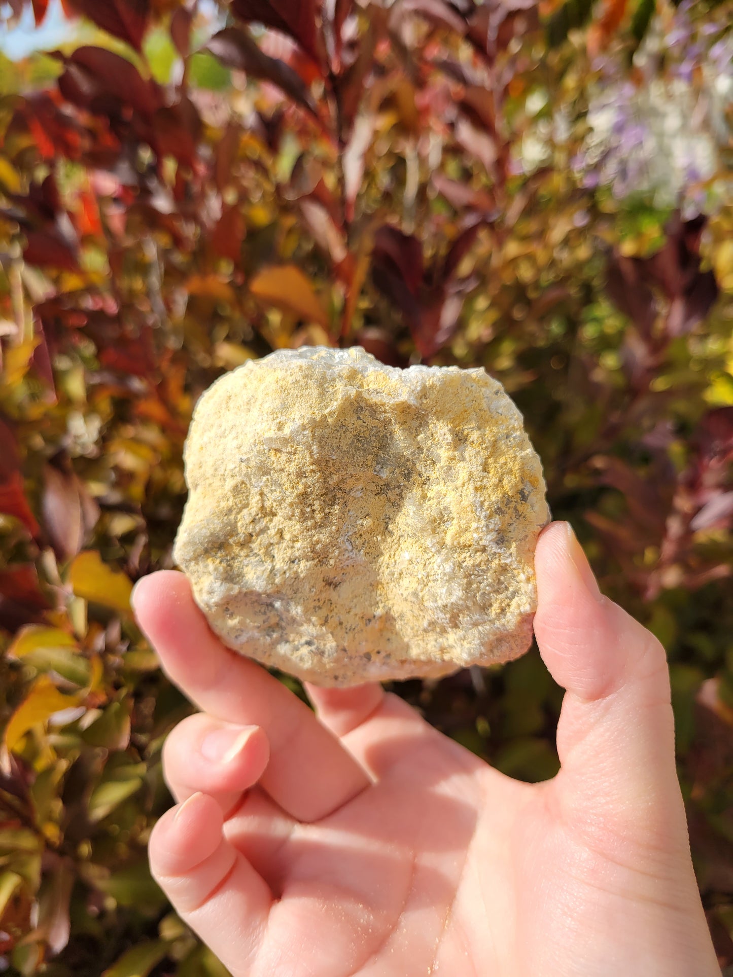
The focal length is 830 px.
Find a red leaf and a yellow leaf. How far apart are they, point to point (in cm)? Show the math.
Red leaf: at (260, 65), depth ≈ 29.2 cm
Yellow leaf: at (289, 293), depth ≈ 30.9 cm
Gap across the image ≈ 7.7 cm
Depth gap = 30.9 − 29.2 = 1.7 cm
Straight-line distance = √(gap across the image² + depth gap²) = √(7.7² + 1.7²) = 7.9 cm
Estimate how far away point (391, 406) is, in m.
0.256
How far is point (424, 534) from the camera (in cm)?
25.5
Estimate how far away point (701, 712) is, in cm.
35.5
